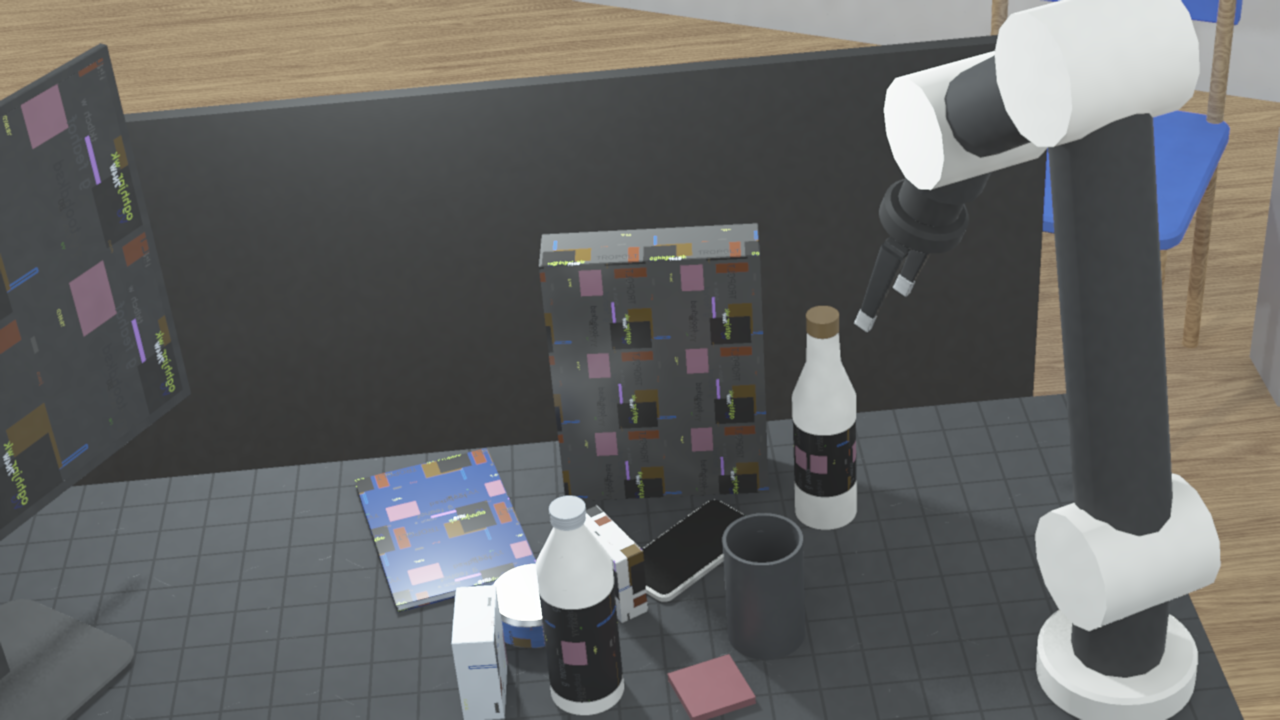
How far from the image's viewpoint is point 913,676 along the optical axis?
1772mm

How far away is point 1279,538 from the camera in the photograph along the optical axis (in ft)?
10.471

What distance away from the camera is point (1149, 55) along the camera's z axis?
1.463 metres

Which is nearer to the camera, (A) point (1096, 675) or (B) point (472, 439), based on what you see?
(A) point (1096, 675)

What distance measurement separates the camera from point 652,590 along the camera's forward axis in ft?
6.156

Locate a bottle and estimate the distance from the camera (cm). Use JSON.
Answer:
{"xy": [824, 429], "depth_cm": 187.5}

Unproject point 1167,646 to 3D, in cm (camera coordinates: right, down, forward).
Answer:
(45.7, 24.8, 173.2)

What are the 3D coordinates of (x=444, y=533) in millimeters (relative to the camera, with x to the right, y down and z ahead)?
(-192, 170, 1964)

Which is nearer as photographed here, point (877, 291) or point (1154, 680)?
point (1154, 680)

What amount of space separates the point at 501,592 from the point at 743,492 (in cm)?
28.7

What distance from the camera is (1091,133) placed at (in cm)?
149.1

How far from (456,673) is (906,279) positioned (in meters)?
0.610

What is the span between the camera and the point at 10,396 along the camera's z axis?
1.738 m

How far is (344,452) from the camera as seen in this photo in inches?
96.73

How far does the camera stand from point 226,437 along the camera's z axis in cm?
243.2

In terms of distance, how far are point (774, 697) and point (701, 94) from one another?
744 millimetres

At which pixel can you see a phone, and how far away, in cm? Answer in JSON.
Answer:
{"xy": [687, 550], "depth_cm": 192.0}

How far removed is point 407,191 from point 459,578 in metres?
0.537

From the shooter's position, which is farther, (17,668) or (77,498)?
(77,498)
